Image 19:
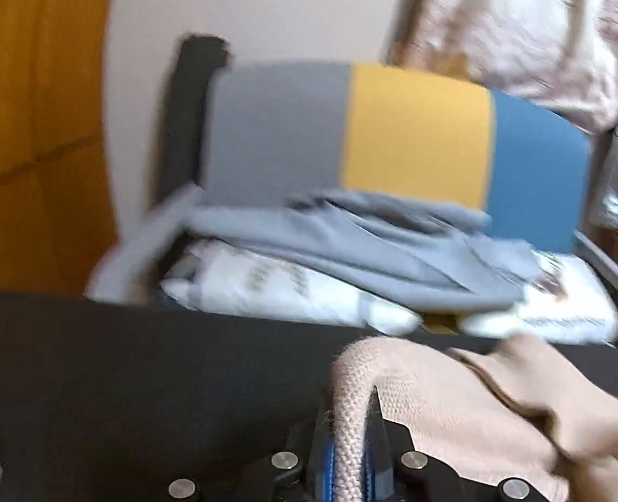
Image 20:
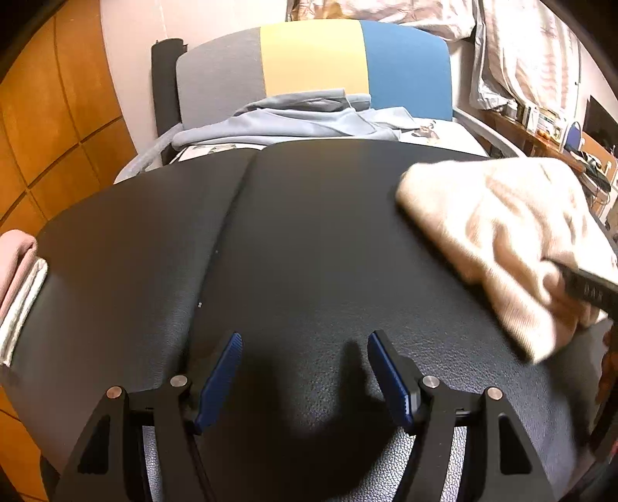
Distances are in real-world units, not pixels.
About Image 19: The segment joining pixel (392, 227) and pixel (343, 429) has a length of 65.2cm.
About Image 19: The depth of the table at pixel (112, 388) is 27.6cm.
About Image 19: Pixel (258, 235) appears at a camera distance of 68.9cm.
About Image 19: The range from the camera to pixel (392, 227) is 70.7cm.
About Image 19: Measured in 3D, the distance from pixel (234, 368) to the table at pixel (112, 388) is 13.5cm.
